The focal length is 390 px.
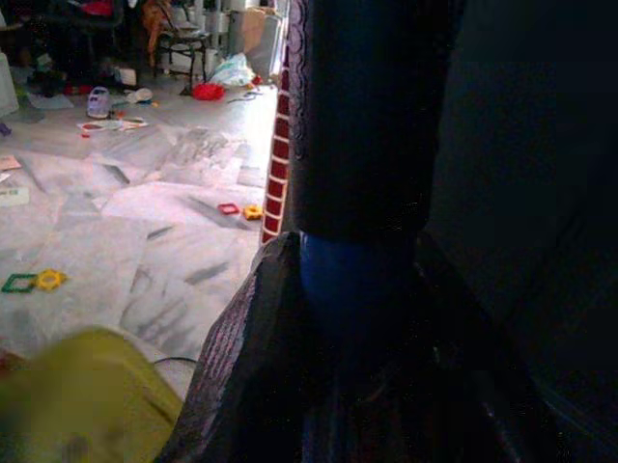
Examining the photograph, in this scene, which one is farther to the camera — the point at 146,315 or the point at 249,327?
the point at 146,315

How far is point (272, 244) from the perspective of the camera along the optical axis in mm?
81

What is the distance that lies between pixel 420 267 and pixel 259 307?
0.099 ft

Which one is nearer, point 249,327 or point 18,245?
point 249,327

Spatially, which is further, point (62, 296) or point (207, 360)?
point (62, 296)

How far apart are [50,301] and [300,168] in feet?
3.94

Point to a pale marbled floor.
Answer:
[116, 222]

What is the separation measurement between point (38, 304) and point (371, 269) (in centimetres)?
120.7

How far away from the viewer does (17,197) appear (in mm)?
1390

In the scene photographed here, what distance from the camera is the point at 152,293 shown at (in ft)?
3.63

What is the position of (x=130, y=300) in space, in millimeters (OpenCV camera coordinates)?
(-489, 199, 1075)

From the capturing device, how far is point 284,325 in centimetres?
6.1

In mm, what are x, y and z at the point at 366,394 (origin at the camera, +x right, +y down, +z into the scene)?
(10, 30, 71)

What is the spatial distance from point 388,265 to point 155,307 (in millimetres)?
1112

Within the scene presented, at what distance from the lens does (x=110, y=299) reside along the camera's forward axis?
3.505 feet

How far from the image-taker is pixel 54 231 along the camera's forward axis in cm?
127.0

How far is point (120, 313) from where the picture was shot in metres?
1.03

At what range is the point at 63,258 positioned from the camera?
117.1cm
